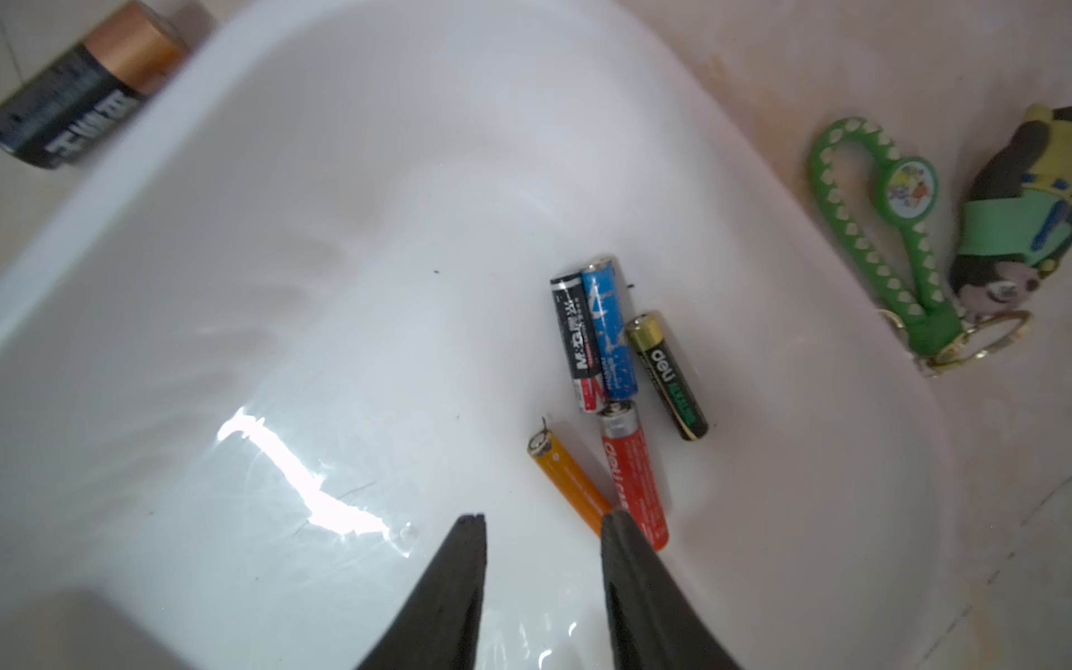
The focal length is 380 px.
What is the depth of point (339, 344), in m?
0.120
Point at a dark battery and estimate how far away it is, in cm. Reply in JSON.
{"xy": [567, 287], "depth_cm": 12.0}
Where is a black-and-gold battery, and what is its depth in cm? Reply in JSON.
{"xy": [95, 85], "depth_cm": 9.8}
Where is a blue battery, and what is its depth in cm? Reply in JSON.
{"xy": [620, 378], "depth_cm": 12.3}
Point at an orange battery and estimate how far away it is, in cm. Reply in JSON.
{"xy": [549, 454], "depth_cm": 12.5}
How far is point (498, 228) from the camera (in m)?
0.122
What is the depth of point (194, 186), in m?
0.110
